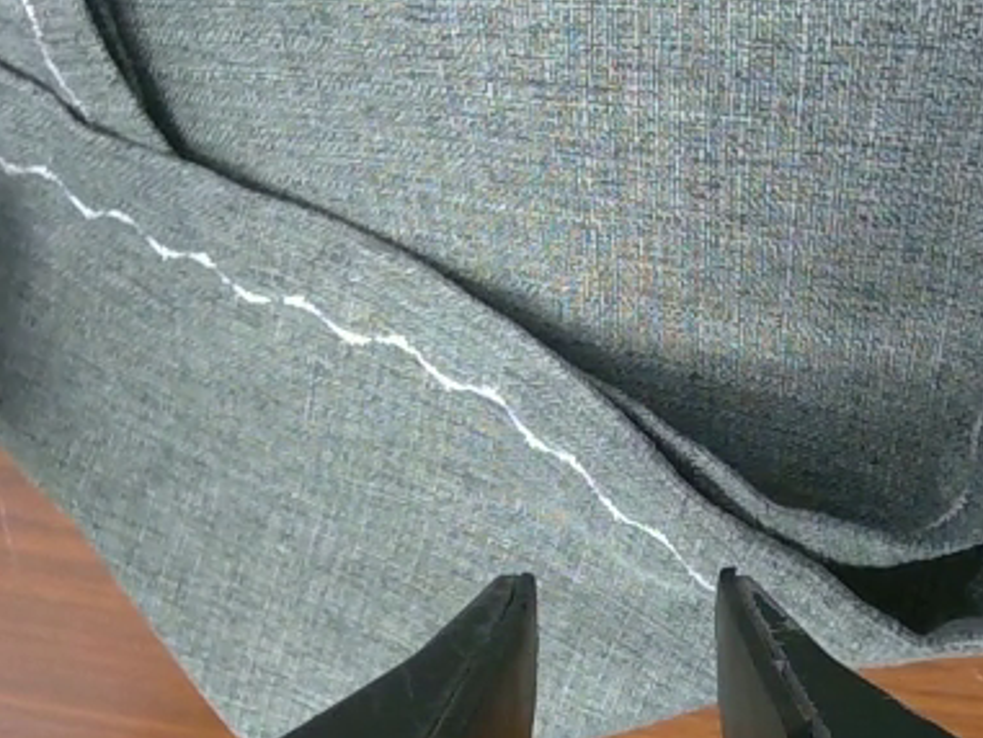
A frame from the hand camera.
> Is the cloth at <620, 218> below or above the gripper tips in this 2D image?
above
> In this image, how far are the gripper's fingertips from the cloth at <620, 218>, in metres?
0.065
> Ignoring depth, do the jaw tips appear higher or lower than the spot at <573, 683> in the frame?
higher
